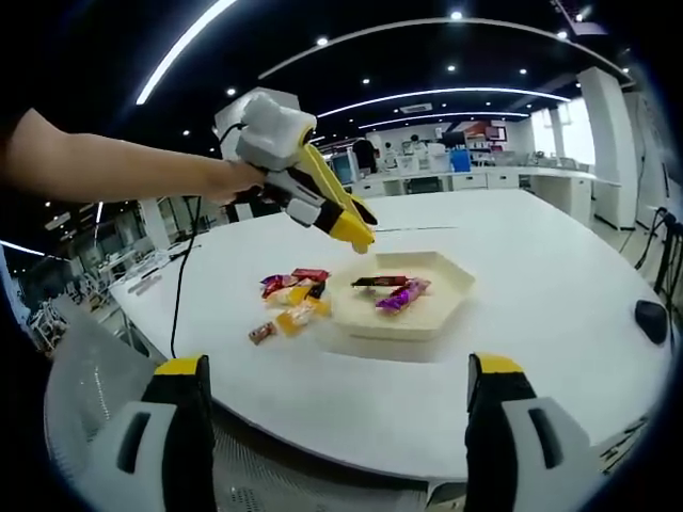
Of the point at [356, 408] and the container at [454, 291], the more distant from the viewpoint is the container at [454, 291].
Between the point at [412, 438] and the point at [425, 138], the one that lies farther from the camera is the point at [425, 138].
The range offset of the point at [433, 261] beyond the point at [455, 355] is 15.7 centimetres.
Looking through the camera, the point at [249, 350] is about 27.7 centimetres away.
